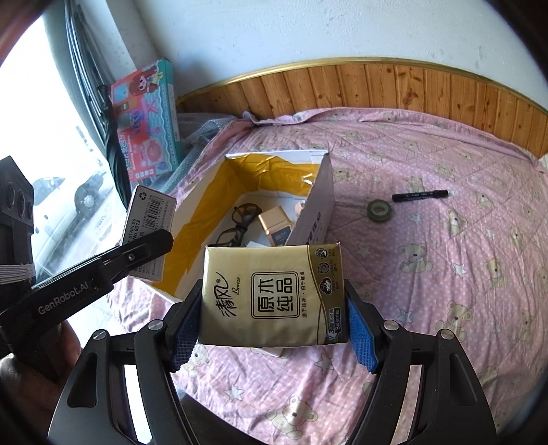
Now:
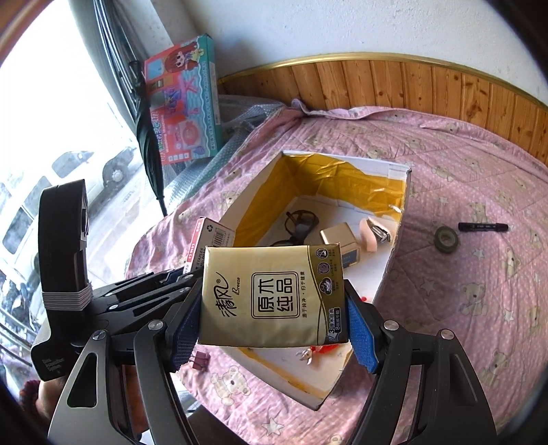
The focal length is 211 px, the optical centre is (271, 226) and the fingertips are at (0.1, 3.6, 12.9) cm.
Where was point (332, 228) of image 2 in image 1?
[268, 212]
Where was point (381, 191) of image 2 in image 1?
[309, 176]
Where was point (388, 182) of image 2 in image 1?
[313, 168]
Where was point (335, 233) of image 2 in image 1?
[271, 216]
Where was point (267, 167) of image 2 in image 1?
[212, 169]
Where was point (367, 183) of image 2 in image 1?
[296, 172]
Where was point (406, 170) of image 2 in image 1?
[323, 153]
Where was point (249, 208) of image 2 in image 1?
[200, 205]
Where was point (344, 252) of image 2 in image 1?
[278, 229]
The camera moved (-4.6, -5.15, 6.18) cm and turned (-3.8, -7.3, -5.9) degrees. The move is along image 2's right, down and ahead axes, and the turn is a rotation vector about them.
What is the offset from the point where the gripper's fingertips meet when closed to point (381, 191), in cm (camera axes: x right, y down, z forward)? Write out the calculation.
Same point in image 1: (309, 176)
Lens distortion: too large to triangulate
Depth: about 30.0 cm
Right of the camera: about 17.5 cm
Down from the camera: about -5.7 cm
From the fingertips = (right, down, depth) - fingertips = (17.5, -5.7, 30.0) - (0.1, 3.6, 12.9) = (17.4, -9.3, 17.1) cm
Between the fingers? no
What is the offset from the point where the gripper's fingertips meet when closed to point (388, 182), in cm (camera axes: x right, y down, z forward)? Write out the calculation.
Same point in image 1: (313, 168)
Lens distortion: too large to triangulate
Depth: about 28.0 cm
Right of the camera: about 17.7 cm
Down from the camera: about -6.6 cm
From the fingertips = (right, down, depth) - fingertips = (17.7, -6.6, 28.0) - (0.1, 3.6, 12.9) = (17.6, -10.2, 15.1) cm
Between the fingers? no
